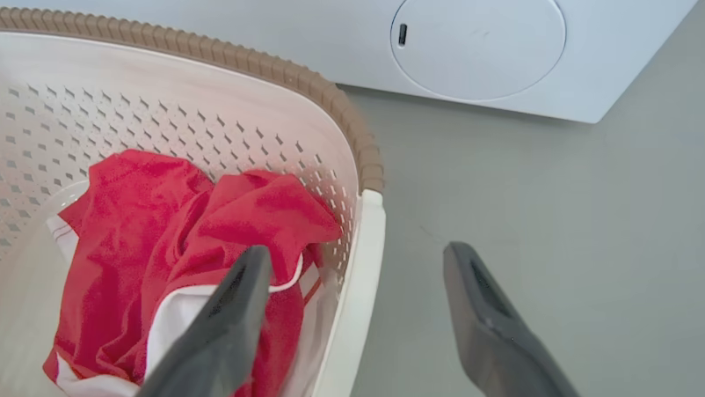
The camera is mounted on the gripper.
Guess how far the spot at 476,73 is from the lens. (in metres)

0.302

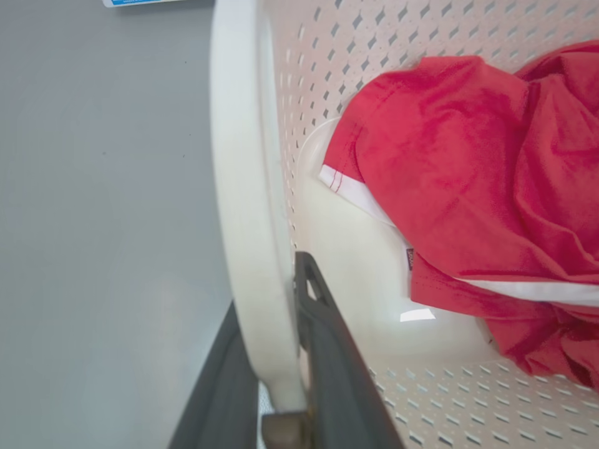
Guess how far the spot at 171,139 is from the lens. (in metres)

0.228

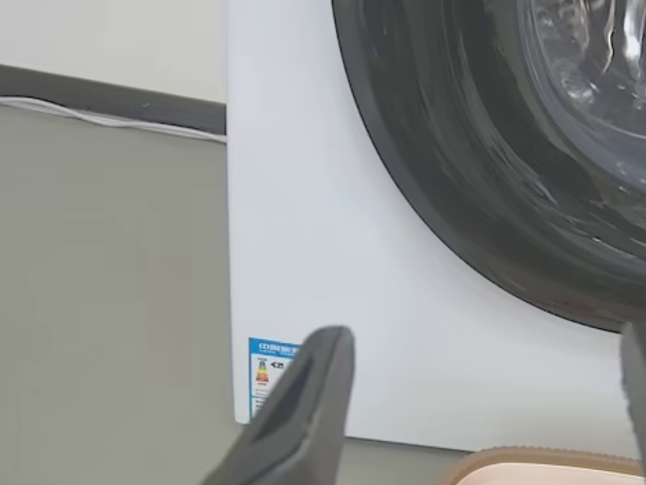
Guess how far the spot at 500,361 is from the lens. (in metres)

0.526

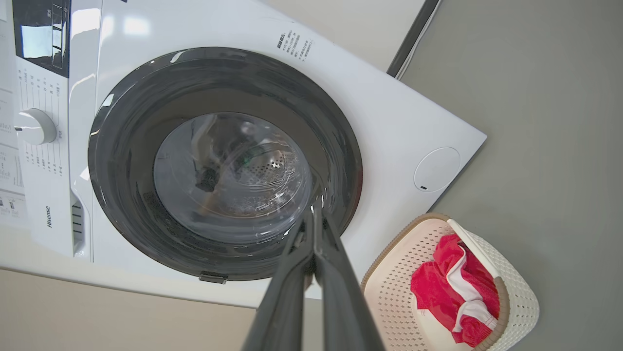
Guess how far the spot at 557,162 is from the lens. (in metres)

0.403

